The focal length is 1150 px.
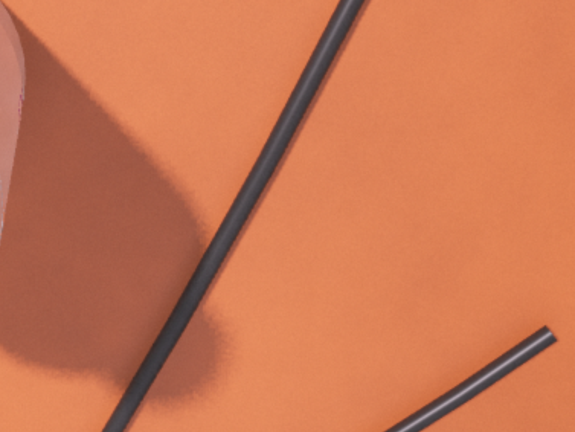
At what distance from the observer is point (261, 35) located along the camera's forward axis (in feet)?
0.90

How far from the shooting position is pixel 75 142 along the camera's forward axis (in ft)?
0.91

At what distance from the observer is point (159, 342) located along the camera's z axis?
29.6cm

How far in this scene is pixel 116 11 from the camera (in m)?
0.27

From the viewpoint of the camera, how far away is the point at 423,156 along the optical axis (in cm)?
29.2

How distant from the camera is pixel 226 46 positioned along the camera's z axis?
273 mm

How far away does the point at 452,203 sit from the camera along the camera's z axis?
0.979ft

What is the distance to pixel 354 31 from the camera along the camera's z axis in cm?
27.6

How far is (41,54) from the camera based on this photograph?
0.872ft
